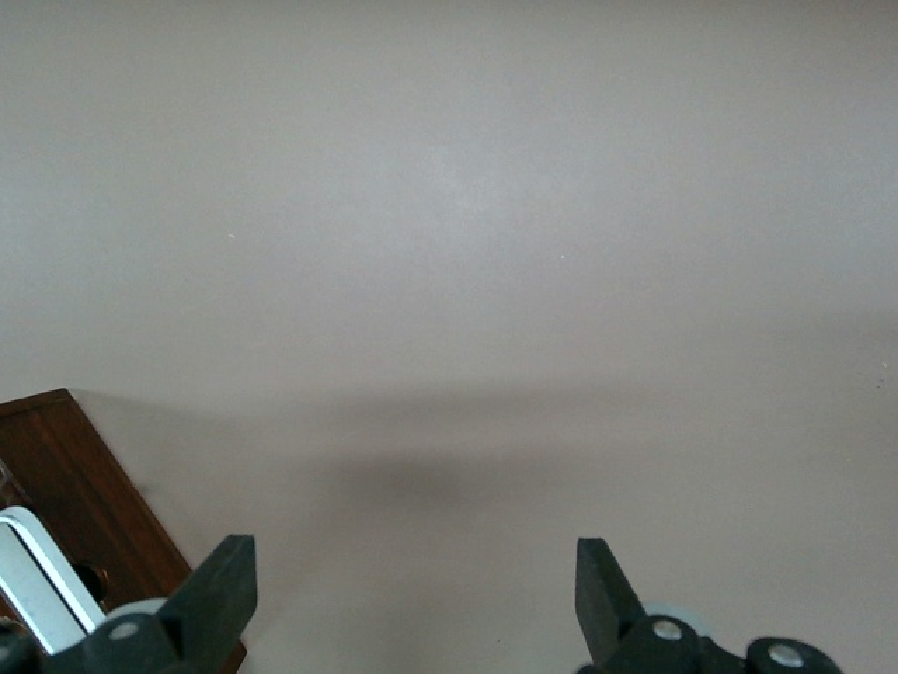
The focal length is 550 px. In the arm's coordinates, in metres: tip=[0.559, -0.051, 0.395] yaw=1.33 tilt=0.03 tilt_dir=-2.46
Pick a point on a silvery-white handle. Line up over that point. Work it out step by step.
Silvery-white handle: at (42, 584)
Where the gripper would land: (447, 337)
Offset right in the image: about -0.317 m
Offset up in the image: about -0.169 m
Image right, in the arm's axes = (cos(yaw), sin(yaw)) = (cos(1.33), sin(1.33)) = (0.238, 0.971)
Image up, in the arm's axes = (-sin(yaw), cos(yaw)) = (-0.971, 0.238)
Move = offset right * image right + offset up * image up = -0.317 * (0.238, 0.971) + (-0.169) * (-0.971, 0.238) = (0.089, -0.348) m
Goal = tip + move = (0.559, -0.051) + (0.089, -0.348) = (0.648, -0.399) m
Length of the move = sqrt(0.089^2 + (-0.348)^2) = 0.359 m
Lined up before the move (within 0.02 m)? 0.359 >= 0.02, so no
